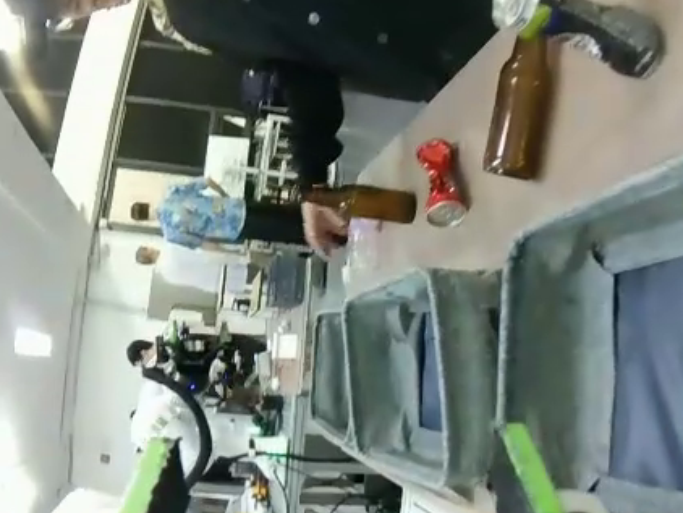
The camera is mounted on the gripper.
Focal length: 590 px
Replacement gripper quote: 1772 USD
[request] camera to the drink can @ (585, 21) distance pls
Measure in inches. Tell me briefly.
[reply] The depth is 15.0 inches.
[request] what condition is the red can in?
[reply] crushed
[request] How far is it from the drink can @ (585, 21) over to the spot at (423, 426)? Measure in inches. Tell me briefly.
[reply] Estimated: 21.7 inches.
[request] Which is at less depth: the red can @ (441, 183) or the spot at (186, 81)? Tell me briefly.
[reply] the red can @ (441, 183)
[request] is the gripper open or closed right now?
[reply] The gripper is open.
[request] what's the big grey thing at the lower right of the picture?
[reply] a grey fabric bin
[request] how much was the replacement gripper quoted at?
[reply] The replacement gripper was quoted at 1772 USD.
